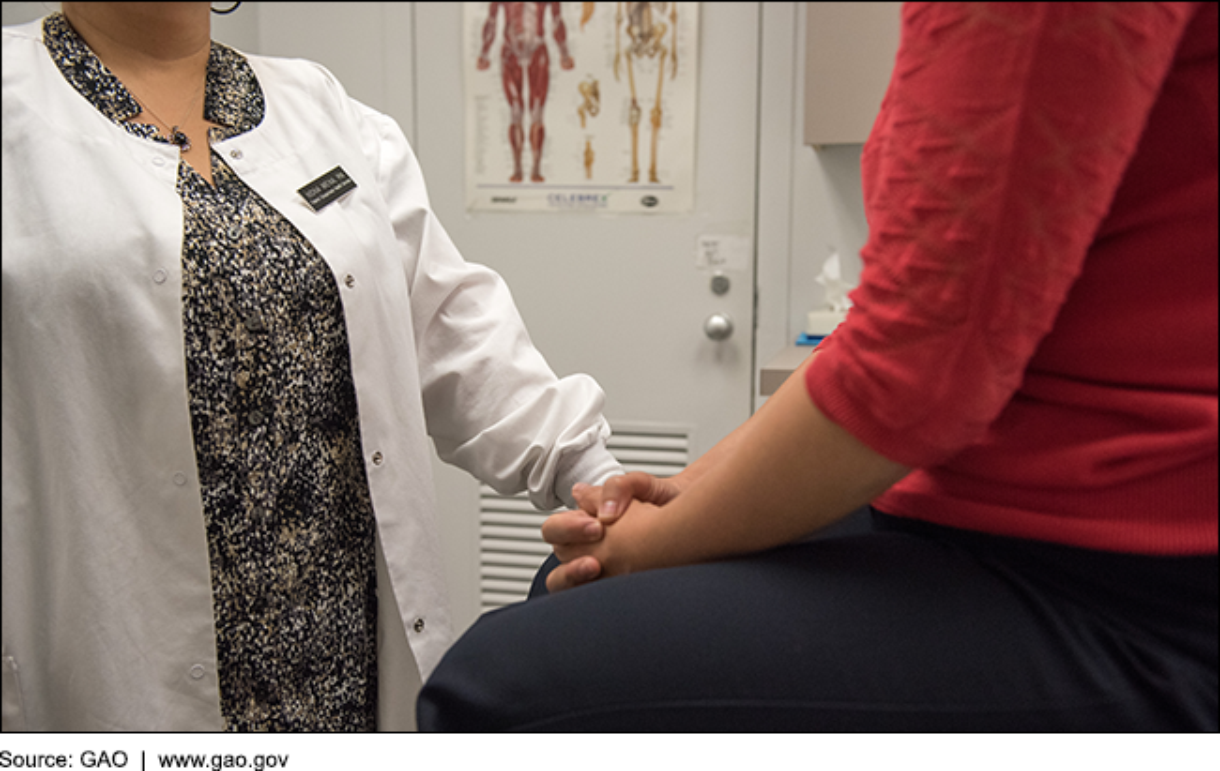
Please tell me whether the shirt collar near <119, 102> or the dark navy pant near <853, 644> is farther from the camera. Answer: the shirt collar
